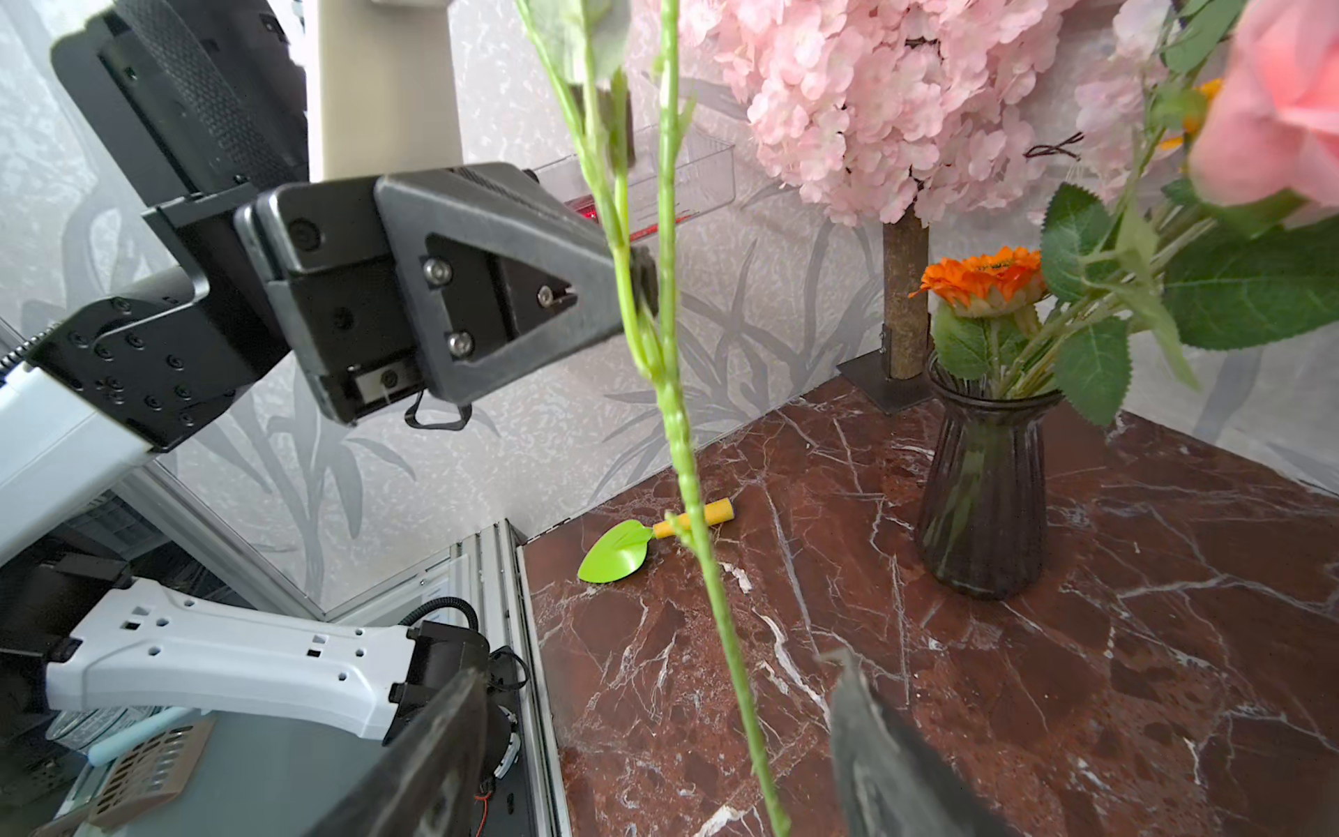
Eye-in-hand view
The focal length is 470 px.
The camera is 17.5 inches above the tabletop.
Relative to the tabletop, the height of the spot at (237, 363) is 15.9 inches.
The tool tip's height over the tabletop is 13.9 inches.
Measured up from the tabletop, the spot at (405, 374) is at 15.5 inches.
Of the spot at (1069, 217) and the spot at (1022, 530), the spot at (1022, 530) is lower.
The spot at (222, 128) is 18.6 inches above the tabletop.
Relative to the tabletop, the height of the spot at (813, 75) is 15.6 inches.
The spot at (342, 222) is 17.2 inches above the tabletop.
